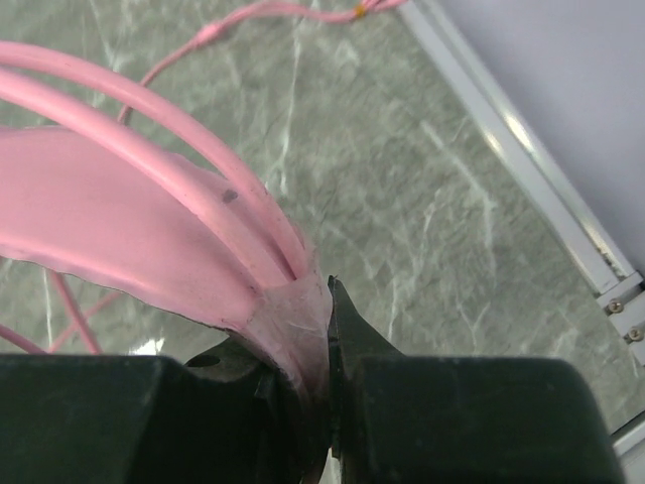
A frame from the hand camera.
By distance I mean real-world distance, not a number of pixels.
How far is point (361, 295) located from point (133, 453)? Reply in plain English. approx 31.5 centimetres
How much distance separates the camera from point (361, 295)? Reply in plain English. Depth: 34.0 centimetres.
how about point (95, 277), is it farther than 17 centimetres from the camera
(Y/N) N
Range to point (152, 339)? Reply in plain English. Close to 33.1 centimetres.
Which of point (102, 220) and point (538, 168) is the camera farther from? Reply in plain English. It's point (538, 168).
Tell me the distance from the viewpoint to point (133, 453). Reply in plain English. About 3.0 centimetres from the camera.
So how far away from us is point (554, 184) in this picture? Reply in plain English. Approximately 37.0 centimetres.
